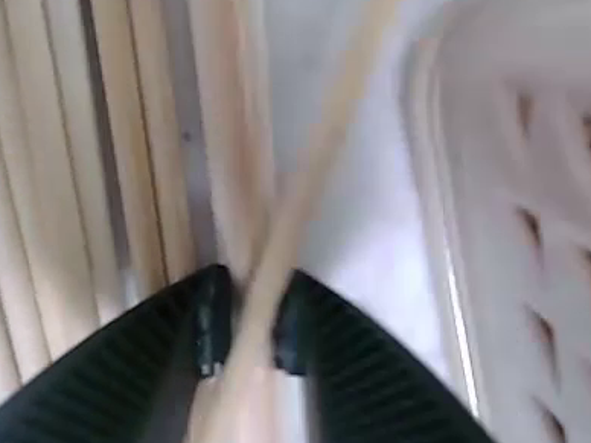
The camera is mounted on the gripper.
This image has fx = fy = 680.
### Range to pixel (3, 247), in cm? Format: JSON
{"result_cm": 13.3}

### Need depth of pixel (415, 439) from the camera. Measure in cm. Format: JSON
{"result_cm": 9.0}

### Can you see whether pixel (101, 407) or pixel (66, 93) is farther from the camera? Format: JSON
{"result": "pixel (66, 93)"}

